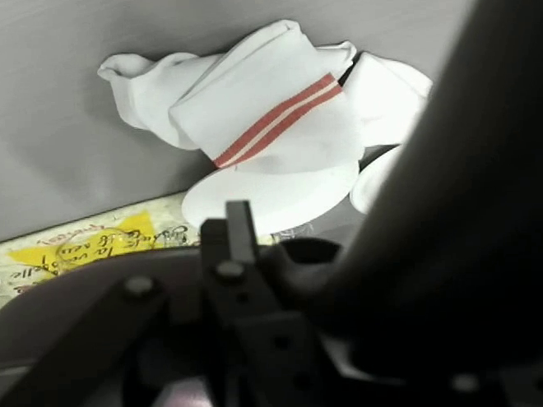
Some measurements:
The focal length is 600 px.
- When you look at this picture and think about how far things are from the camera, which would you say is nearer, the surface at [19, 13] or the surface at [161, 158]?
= surface at [19, 13]
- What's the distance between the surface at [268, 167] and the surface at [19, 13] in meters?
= 0.260
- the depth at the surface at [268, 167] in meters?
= 0.577
